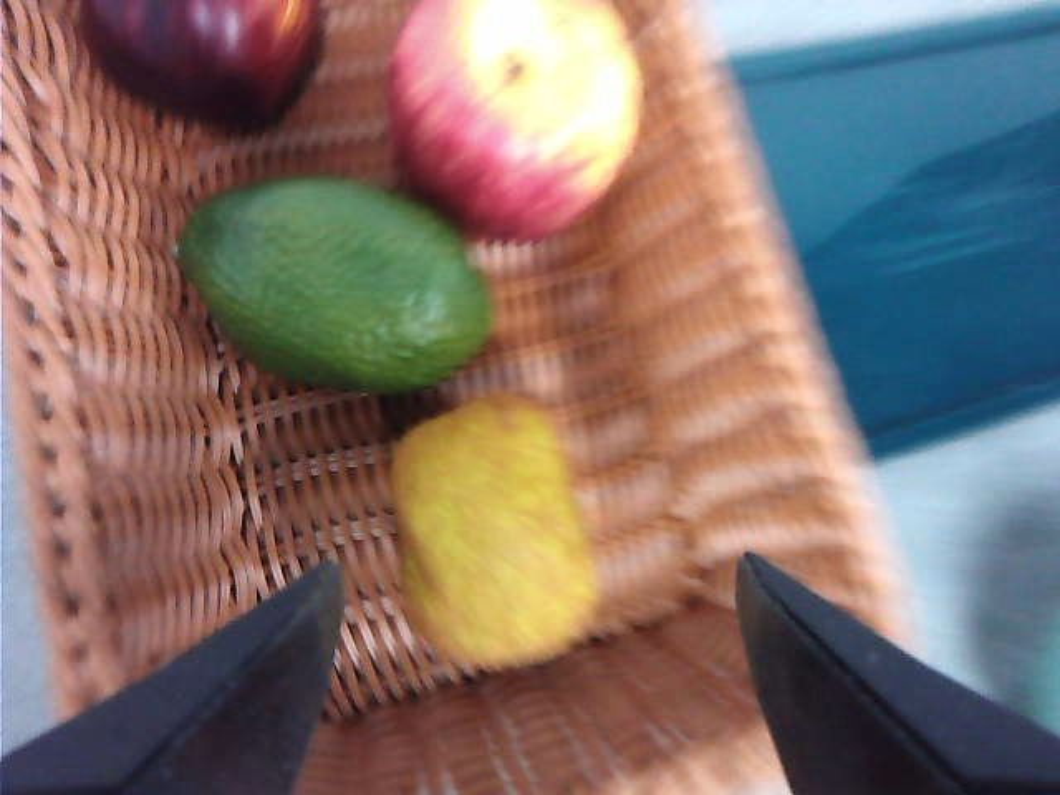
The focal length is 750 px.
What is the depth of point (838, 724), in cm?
8.8
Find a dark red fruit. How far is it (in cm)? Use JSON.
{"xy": [209, 50], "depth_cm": 19.8}
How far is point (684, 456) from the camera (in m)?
0.238
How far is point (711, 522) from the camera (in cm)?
23.3
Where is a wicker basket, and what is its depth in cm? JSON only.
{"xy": [664, 381], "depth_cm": 24.0}
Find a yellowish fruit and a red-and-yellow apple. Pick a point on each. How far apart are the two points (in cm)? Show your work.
Yellowish fruit: at (492, 530), depth ≈ 18.7 cm
Red-and-yellow apple: at (515, 101), depth ≈ 19.1 cm
Gap in the image plane ≈ 10.8 cm
Depth gap = 19.1 - 18.7 = 0.4 cm
Total distance = √(gap in the image plane² + depth gap²) = √(10.8² + 0.4²) = 10.8 cm
